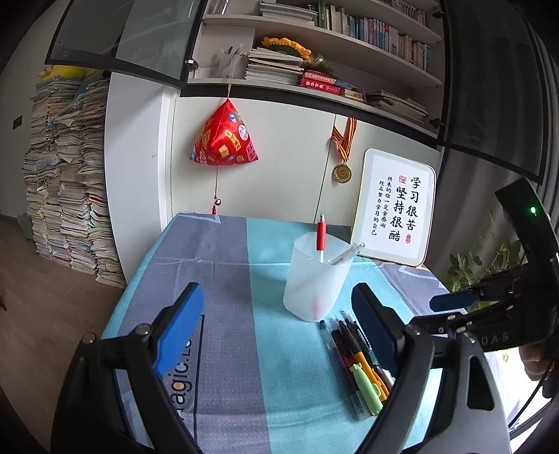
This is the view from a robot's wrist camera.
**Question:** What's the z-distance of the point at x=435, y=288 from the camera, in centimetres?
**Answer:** I'd say 34.7 cm.

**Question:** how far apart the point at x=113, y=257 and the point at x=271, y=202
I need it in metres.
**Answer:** About 0.785 m, straight-line.

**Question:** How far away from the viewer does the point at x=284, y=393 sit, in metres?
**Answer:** Roughly 0.164 m.

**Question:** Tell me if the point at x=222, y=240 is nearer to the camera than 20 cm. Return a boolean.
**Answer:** False

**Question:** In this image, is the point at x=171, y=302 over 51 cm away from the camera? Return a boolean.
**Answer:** False

